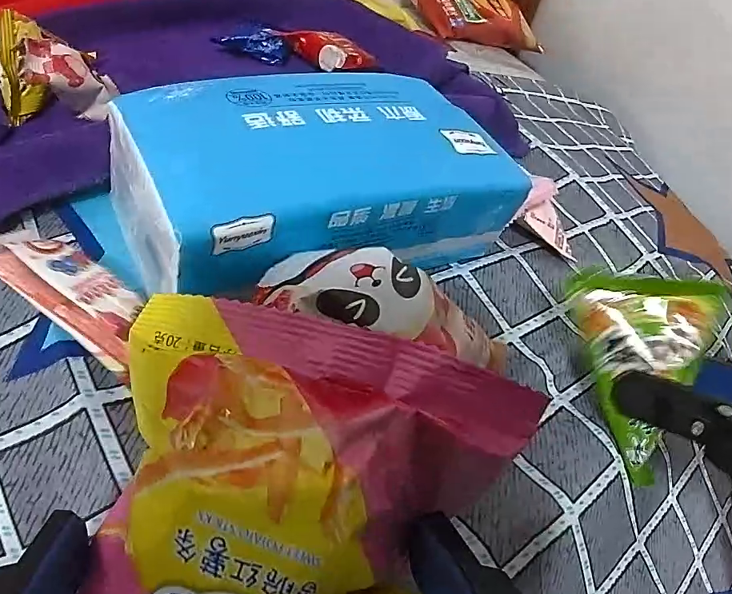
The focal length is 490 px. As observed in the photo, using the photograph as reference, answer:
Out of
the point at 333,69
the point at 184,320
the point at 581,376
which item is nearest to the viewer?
the point at 184,320

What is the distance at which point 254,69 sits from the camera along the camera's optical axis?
306 mm

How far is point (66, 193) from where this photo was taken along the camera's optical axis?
177mm

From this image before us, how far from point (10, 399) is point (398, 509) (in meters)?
0.128

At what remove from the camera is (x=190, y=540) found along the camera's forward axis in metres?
0.079

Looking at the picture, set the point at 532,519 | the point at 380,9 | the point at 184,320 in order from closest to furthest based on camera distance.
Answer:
the point at 184,320
the point at 532,519
the point at 380,9

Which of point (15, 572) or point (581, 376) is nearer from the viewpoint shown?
point (15, 572)

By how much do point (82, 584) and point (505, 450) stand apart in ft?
0.321

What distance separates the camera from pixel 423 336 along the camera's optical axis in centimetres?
12.7

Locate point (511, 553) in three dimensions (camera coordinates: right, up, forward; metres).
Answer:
(0.052, -0.080, 0.141)

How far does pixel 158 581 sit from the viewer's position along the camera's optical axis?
0.078m

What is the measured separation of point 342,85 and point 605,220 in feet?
0.730

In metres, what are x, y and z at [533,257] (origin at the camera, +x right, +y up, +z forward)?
(0.093, 0.024, 0.261)

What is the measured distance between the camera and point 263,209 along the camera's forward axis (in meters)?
0.136

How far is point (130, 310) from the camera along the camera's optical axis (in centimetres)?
13.2

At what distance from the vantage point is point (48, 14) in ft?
0.858

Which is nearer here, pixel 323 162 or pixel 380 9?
pixel 323 162

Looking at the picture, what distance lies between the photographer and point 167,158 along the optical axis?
0.137 meters

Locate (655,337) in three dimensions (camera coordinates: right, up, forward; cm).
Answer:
(11.6, -1.0, 17.1)

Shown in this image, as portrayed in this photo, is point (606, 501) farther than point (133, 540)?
Yes

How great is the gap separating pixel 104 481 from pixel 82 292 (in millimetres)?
58

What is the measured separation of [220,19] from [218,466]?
0.371 metres
